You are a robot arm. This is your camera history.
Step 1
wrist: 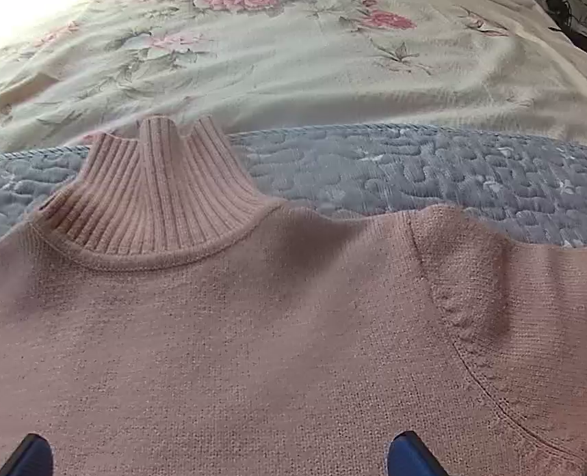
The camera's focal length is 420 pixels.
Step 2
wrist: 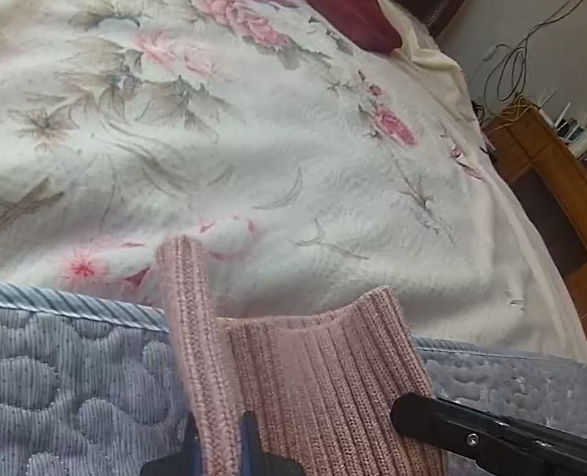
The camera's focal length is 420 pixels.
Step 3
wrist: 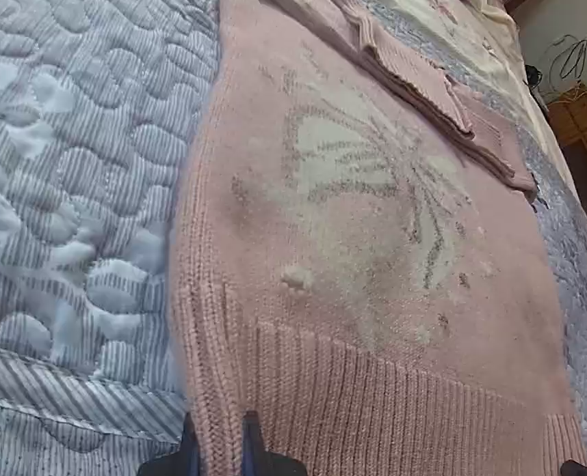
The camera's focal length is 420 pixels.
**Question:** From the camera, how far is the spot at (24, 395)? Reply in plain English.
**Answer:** Approximately 100 millimeters.

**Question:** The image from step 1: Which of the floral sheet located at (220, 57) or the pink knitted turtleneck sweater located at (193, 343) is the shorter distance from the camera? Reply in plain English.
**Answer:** The pink knitted turtleneck sweater is closer to the camera.

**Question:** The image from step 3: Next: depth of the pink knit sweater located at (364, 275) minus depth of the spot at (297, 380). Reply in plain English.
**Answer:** The pink knit sweater located at (364, 275) sits 53 millimeters further back.

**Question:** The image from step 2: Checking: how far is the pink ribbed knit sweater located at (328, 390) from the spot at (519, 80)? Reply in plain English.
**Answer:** About 2203 millimeters apart.

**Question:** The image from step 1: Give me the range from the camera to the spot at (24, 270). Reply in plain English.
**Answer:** Depth: 236 millimeters.

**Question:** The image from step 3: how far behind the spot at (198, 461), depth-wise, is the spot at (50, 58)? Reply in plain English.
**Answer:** Around 58 millimeters deeper.

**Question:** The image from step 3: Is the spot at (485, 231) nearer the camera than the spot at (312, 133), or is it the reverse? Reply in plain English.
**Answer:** That would be the spot at (312, 133).

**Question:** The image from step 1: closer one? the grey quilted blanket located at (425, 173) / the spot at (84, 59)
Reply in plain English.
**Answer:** The grey quilted blanket located at (425, 173), I think.

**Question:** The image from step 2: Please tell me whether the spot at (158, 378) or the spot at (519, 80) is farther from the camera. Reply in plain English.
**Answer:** I'd go with the spot at (519, 80).

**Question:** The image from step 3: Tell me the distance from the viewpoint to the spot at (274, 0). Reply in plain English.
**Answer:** Estimated at 330 millimeters.

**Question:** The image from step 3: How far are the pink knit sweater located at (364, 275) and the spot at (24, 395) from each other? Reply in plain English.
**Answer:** It comes to 153 millimeters.

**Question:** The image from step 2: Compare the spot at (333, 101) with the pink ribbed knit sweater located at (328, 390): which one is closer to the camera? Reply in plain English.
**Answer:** The pink ribbed knit sweater located at (328, 390) is closest.

